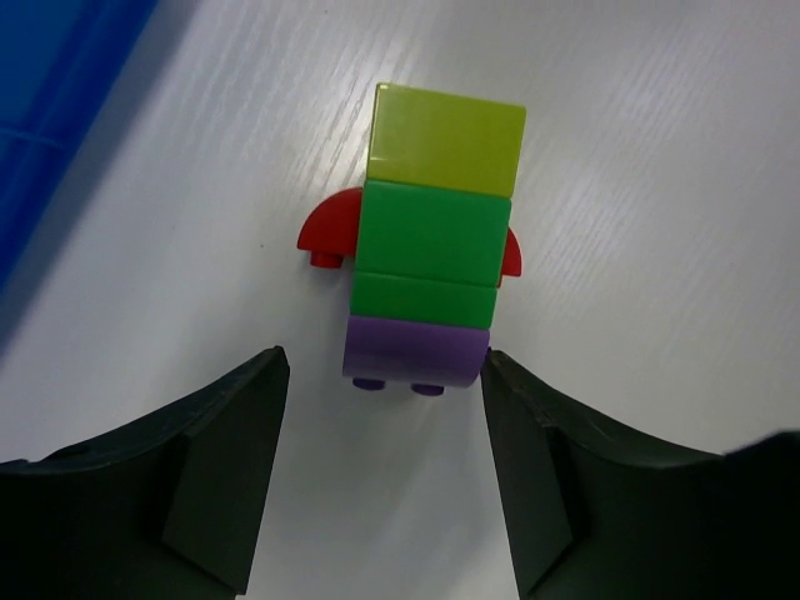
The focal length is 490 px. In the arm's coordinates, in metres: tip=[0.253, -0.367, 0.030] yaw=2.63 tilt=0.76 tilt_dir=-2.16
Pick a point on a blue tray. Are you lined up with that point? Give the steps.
Blue tray: pixel (50, 99)
Spot straight below the gripper: (382, 361)
Gap right in the image ≈ -0.088 m
Gap up in the image ≈ 0.075 m
Image right, in the arm's axes = (cos(yaw), sin(yaw)) = (cos(2.63), sin(2.63)) = (-0.872, 0.490)
Image up, in the arm's axes = (-sin(yaw), cos(yaw)) = (-0.490, -0.872)
Move = gap right × image right + gap up × image up = -0.088 × (-0.872, 0.490) + 0.075 × (-0.490, -0.872) = (0.040, -0.109) m
Goal = tip + move = (0.253, -0.367) + (0.040, -0.109) = (0.293, -0.476) m
Distance to move = √(0.040² + (-0.109)²) = 0.116 m
Lined up (within 0.02 m)? 0.116 ≥ 0.02, so no
